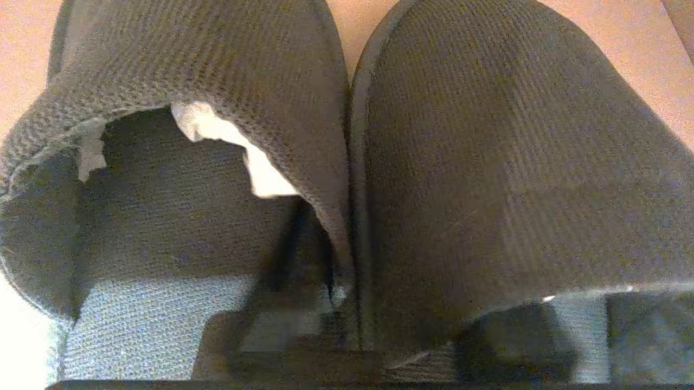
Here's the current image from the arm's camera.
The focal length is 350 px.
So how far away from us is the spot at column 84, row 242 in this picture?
10.4cm
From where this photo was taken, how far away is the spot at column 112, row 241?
10.4cm
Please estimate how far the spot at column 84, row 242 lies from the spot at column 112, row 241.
0.9cm
